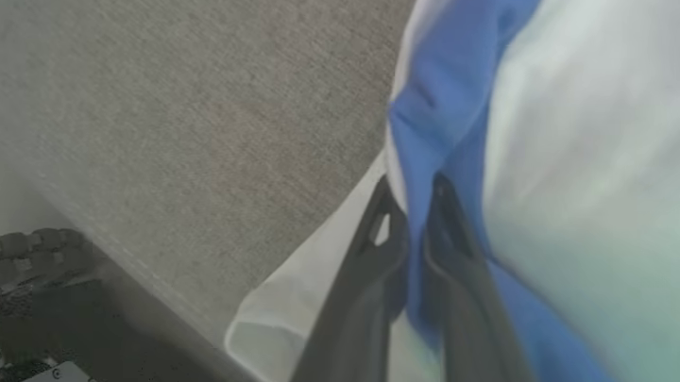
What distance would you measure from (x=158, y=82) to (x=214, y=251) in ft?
0.18

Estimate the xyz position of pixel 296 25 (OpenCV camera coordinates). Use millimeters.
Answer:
(-12, -46, 127)

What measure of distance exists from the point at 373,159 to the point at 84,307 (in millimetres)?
120

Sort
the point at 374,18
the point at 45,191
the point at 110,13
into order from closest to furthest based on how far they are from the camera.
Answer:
the point at 374,18 → the point at 110,13 → the point at 45,191

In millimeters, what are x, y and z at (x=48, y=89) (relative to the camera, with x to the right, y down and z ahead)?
(-94, -33, 158)

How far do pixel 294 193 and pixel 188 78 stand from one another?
0.152 ft

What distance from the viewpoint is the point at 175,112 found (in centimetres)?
14.3

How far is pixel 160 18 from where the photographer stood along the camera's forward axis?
0.14 meters

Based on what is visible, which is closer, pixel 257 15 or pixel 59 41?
pixel 257 15

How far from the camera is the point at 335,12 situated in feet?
0.41

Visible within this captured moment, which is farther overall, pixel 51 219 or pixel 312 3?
pixel 51 219

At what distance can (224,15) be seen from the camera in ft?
0.44

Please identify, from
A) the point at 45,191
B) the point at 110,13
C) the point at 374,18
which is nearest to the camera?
the point at 374,18

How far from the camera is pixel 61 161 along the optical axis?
16.3 centimetres

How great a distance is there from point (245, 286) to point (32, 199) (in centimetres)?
8.5

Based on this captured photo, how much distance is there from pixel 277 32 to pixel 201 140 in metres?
0.04

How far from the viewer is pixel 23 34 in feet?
0.52

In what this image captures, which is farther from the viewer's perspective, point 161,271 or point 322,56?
point 161,271

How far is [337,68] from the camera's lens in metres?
0.13

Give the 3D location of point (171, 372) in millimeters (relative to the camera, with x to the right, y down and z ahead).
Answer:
(-57, 62, 173)

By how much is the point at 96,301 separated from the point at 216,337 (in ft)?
0.16

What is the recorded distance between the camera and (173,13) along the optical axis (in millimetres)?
138

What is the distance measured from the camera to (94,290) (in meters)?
0.17
